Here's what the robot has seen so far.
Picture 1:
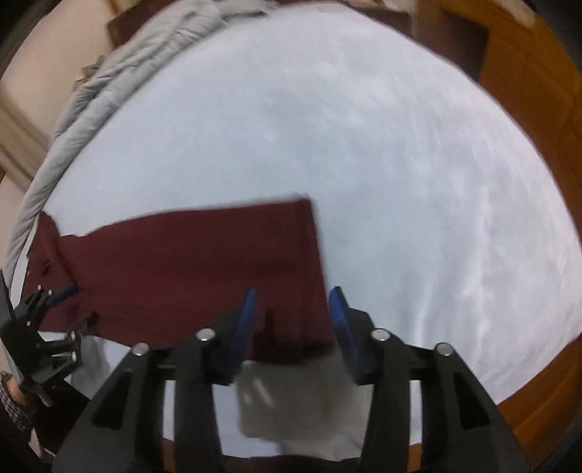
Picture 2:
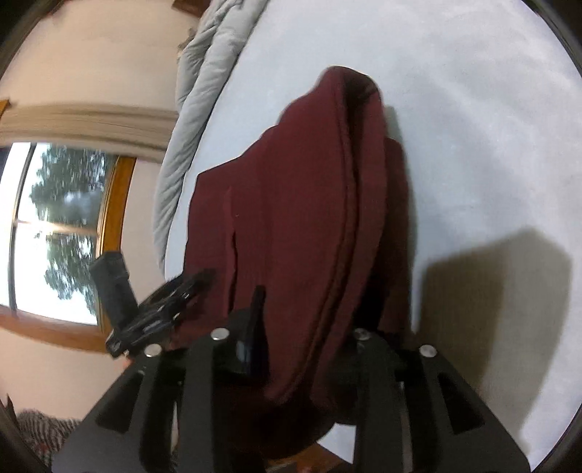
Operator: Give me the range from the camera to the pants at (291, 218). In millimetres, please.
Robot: approximately 92 millimeters
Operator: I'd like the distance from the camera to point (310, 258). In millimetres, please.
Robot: approximately 81 millimeters
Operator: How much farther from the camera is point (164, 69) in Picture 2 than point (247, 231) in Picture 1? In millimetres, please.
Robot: 1067 millimeters
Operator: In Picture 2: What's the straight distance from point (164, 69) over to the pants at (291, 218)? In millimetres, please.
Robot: approximately 2118 millimeters
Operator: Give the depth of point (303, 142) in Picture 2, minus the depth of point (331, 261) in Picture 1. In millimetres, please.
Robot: -93 millimeters
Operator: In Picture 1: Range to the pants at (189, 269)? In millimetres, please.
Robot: approximately 193 millimeters
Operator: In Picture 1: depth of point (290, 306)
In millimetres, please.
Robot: approximately 166 millimeters
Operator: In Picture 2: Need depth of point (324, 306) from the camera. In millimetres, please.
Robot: approximately 72 millimeters
